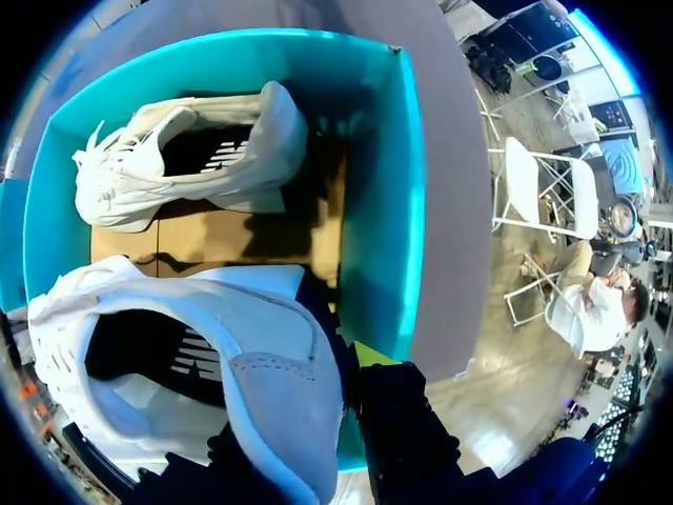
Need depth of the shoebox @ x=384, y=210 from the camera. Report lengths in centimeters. 12.9cm
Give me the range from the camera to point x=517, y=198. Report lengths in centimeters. 71.4cm
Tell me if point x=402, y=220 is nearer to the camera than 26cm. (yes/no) yes
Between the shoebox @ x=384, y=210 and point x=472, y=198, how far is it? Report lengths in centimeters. 22.6cm
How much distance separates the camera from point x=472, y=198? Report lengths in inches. 10.6in
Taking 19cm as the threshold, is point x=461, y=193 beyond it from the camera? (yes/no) yes
